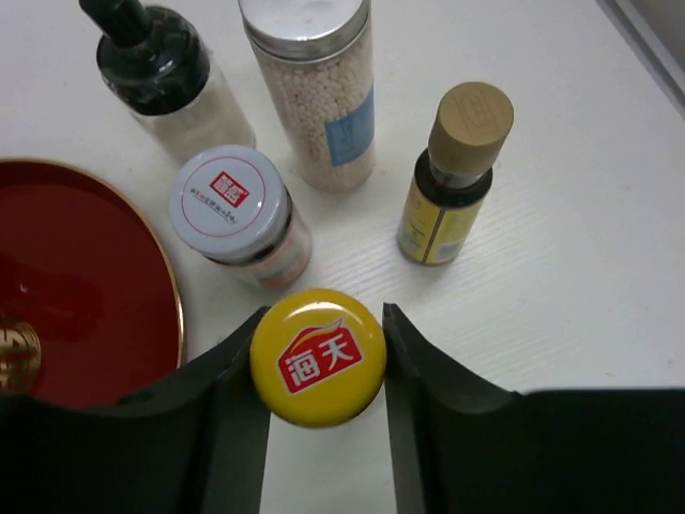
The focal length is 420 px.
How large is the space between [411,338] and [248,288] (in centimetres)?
21.0

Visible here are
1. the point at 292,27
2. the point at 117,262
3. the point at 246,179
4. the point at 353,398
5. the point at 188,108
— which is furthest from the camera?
the point at 117,262

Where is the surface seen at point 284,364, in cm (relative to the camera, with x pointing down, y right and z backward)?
(2.5, -1.5, -10.2)

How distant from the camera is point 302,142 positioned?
25.6 cm

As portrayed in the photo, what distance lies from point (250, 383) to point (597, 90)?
0.35m

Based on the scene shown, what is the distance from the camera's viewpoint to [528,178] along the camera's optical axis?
306mm

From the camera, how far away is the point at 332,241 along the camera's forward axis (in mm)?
305

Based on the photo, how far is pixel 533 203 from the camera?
0.985 ft

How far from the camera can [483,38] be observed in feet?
1.11

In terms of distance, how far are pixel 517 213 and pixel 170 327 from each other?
0.26 meters

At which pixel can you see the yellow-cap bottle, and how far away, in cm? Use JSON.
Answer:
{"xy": [318, 363], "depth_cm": 10.2}

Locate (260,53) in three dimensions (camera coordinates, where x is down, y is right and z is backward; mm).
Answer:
(-95, -38, -191)

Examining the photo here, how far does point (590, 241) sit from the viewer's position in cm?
29.0

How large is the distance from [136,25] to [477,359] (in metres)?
0.27

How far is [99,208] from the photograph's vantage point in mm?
322

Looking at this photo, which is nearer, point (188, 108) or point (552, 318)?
point (188, 108)

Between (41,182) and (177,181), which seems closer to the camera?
(177,181)

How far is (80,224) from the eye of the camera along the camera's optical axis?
12.61 inches
